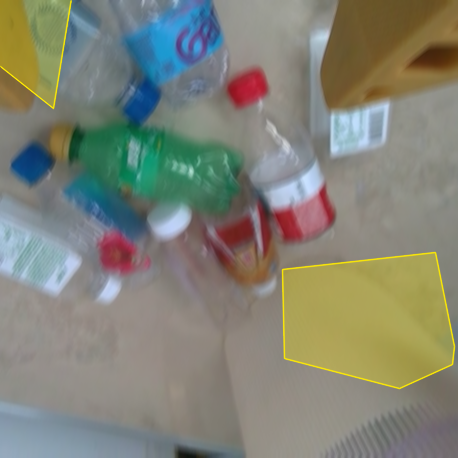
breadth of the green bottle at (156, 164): 5.5 cm.
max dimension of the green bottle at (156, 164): 14.9 cm.
